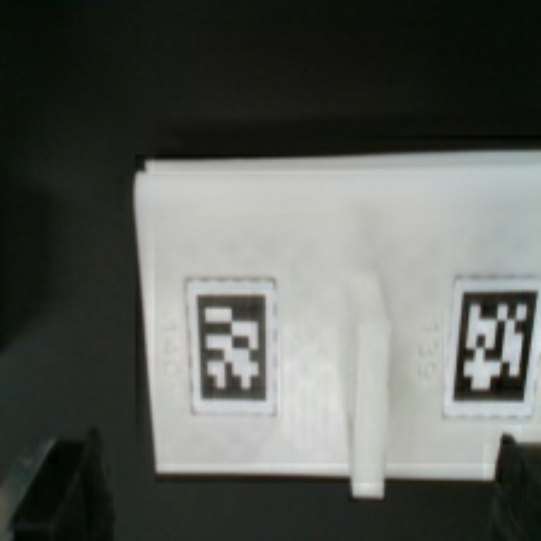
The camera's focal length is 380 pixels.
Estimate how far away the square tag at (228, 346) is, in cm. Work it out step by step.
Actual span ~ 2.5 cm
Endpoints: (192, 346), (276, 346)
Apparent span = 276 - 192 = 84 px
Distance = focal length * actual span / apparent span = 380 * 2.5 / 84 = 11.3 cm
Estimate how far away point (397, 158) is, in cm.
10.5
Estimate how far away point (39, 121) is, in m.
0.114
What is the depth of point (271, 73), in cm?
10.8
